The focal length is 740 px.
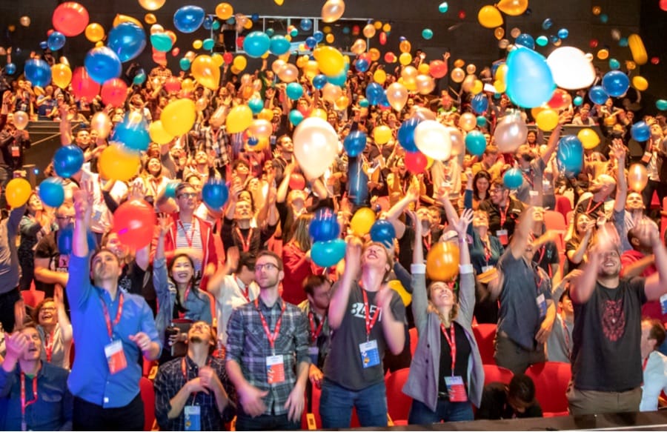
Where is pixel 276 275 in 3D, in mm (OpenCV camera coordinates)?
(-235, 246, 3055)

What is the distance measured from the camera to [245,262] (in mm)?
3928

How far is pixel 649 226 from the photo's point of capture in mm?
3148

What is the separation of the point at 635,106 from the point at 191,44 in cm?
837

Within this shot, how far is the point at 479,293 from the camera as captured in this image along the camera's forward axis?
169 inches

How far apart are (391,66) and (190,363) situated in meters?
12.3

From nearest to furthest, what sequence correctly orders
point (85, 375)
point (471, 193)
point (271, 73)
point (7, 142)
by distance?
1. point (85, 375)
2. point (471, 193)
3. point (7, 142)
4. point (271, 73)

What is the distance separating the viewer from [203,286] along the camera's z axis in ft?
14.1

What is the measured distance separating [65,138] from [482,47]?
11345 mm

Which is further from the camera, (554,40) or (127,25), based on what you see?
(554,40)

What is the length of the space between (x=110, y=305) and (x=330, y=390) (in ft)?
3.21

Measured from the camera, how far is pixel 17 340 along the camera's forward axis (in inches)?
119

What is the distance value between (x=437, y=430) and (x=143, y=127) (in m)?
2.66

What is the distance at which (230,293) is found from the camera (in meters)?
3.88

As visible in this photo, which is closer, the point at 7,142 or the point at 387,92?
the point at 387,92

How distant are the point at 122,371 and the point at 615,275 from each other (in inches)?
82.7

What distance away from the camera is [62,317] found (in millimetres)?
3523

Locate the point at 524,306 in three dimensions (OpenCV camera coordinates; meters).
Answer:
(0.98, 0.47, 3.79)

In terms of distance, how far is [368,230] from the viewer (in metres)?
4.35

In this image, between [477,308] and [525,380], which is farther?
[477,308]

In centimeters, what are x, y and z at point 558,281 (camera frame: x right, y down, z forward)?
(138, 40, 452)

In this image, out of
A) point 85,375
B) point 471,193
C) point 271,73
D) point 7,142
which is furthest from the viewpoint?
point 271,73

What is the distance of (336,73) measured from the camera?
17.9ft
